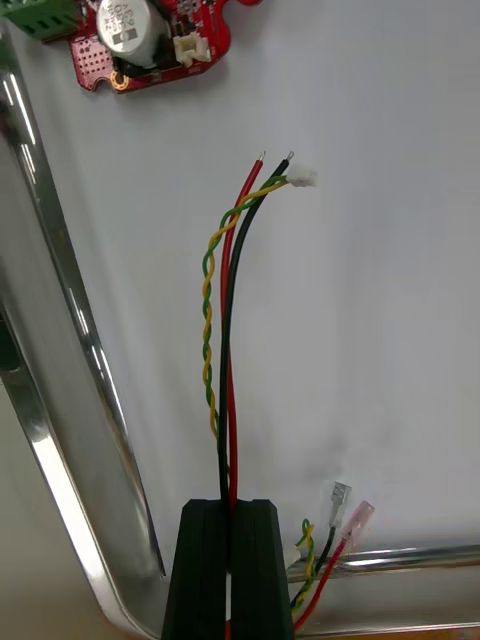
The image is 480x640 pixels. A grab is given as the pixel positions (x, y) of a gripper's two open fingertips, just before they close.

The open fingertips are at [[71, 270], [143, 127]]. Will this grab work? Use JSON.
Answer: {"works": false, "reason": "misses"}

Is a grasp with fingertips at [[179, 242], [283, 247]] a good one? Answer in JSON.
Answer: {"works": true}

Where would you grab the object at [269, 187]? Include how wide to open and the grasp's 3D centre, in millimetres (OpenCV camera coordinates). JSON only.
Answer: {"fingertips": [[189, 215], [281, 251]], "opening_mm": 33, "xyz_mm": [1, -29, 132]}

